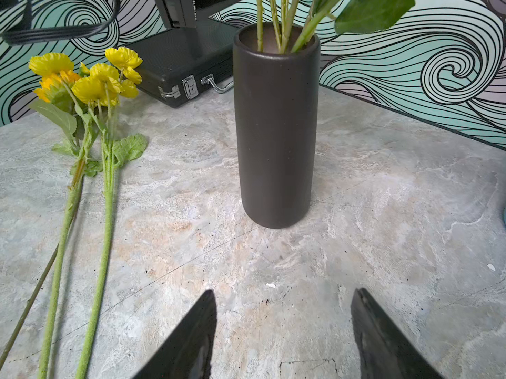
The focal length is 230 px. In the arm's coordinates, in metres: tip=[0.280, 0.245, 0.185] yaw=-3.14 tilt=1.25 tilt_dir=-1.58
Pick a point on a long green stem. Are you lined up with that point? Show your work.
Long green stem: pixel (259, 28)
Going straight down, the gripper lands at: (275, 368)
Offset right in the picture ≈ -0.021 m
Offset up in the picture ≈ 0.179 m
Picture right, in the arm's axes = (cos(yaw), sin(yaw)) = (cos(-3.14), sin(-3.14)) = (-1.000, -0.002)
Picture up, in the arm's axes = (-sin(yaw), cos(yaw)) = (0.002, -1.000)
Move = offset right · picture right + offset up · picture up = -0.021 · (-1.000, -0.002) + 0.179 · (0.002, -1.000) = (0.021, -0.179) m
Goal = tip + move = (0.280, 0.245) + (0.021, -0.179) = (0.301, 0.066) m
Length of the move = √(0.021² + (-0.179)²) = 0.180 m
Lined up (within 0.02 m)? 0.180 ≥ 0.02, so no
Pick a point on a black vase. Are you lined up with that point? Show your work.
Black vase: pixel (275, 80)
Going straight down, the gripper lands at: (275, 368)
Offset right in the picture ≈ -0.007 m
Offset up in the picture ≈ 0.149 m
Picture right, in the arm's axes = (cos(yaw), sin(yaw)) = (cos(-3.14), sin(-3.14)) = (-1.000, -0.002)
Picture up, in the arm's axes = (-sin(yaw), cos(yaw)) = (0.002, -1.000)
Move = offset right · picture right + offset up · picture up = -0.007 · (-1.000, -0.002) + 0.149 · (0.002, -1.000) = (0.007, -0.149) m
Goal = tip + move = (0.280, 0.245) + (0.007, -0.149) = (0.287, 0.096) m
Length of the move = √(0.007² + (-0.149)²) = 0.149 m
Lined up (within 0.02 m)? 0.149 ≥ 0.02, so no
